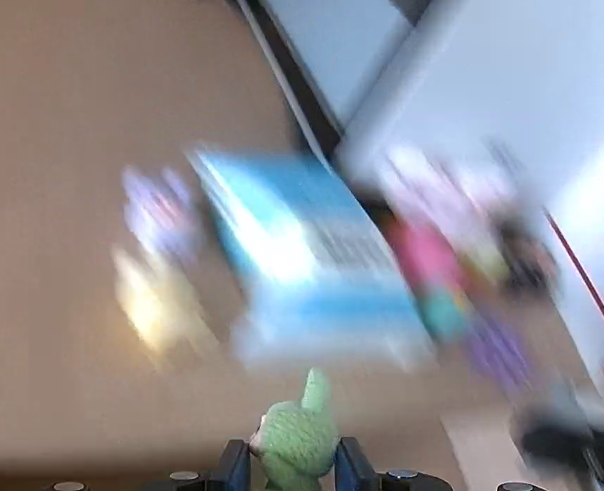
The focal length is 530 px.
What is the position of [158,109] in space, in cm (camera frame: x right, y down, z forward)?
(-9.5, -9.3, 33.1)

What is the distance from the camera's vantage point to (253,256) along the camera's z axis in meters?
0.238

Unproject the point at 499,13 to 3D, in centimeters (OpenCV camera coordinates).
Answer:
(10.0, -12.3, 23.4)

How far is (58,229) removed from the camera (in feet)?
0.760

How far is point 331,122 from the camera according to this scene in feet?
1.119

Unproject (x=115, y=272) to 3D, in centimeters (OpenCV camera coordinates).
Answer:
(-8.7, 1.1, 23.0)

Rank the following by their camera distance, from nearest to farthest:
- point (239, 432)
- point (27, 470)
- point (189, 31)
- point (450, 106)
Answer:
1. point (27, 470)
2. point (239, 432)
3. point (450, 106)
4. point (189, 31)

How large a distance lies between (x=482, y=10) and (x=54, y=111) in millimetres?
249

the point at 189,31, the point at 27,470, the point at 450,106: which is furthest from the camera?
the point at 189,31

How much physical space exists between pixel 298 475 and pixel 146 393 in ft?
0.314

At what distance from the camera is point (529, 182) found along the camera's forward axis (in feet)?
1.152

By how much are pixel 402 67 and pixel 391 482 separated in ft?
0.766

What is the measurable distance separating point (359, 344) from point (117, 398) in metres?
0.112

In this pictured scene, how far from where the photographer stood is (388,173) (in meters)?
0.305

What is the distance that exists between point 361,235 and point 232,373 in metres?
0.091

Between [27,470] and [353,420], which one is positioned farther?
[353,420]

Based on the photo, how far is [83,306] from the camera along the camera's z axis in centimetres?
21.0

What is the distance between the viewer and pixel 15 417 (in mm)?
165

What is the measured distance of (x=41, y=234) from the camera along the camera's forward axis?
225mm

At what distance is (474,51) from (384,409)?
0.630 ft

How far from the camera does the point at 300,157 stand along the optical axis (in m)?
0.361

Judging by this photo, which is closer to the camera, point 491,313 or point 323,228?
point 323,228

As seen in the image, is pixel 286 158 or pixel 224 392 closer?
pixel 224 392
